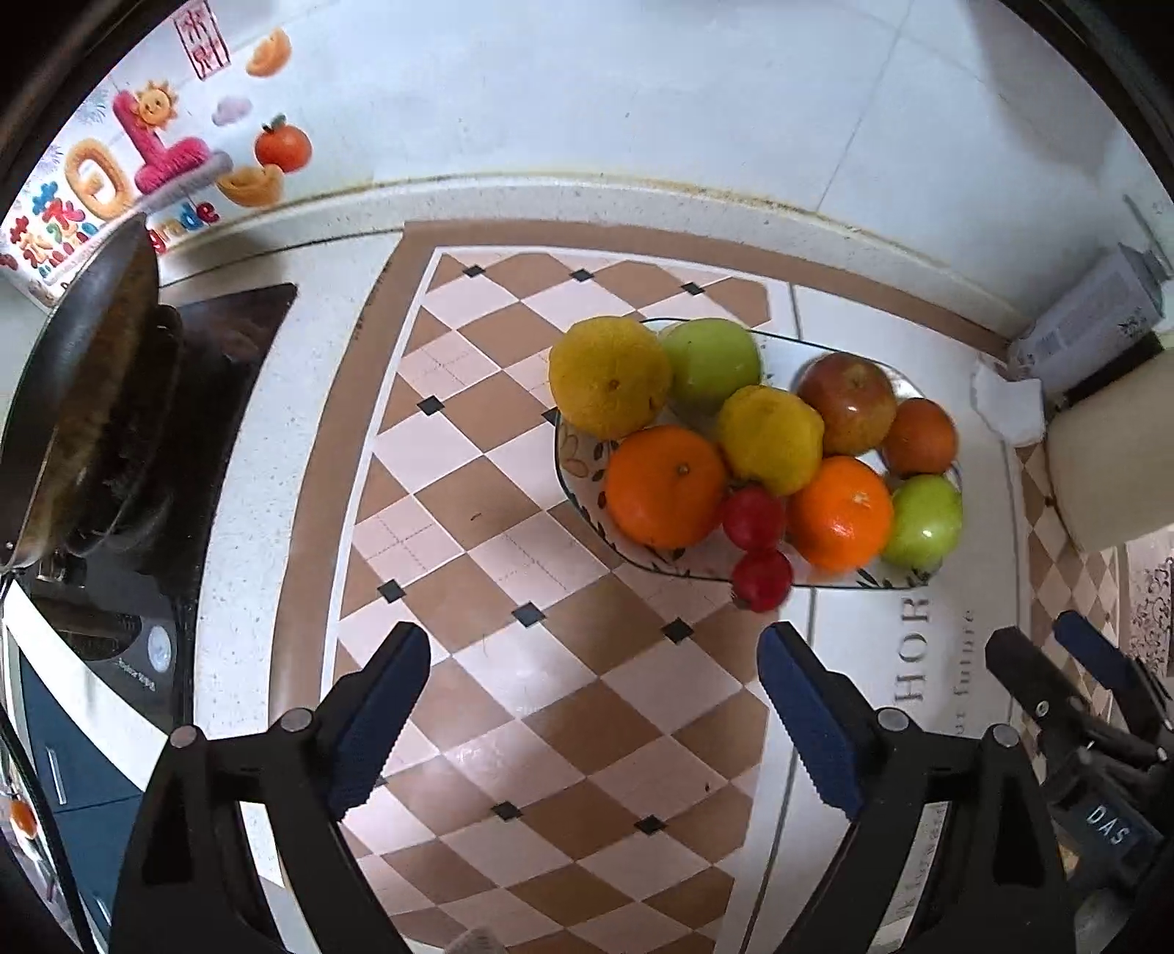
1. narrower than 8 centimeters, the yellow fruit at (609, 365)?
yes
2. What's the camera's distance to the green apple at (927, 505)?
20.2 centimeters
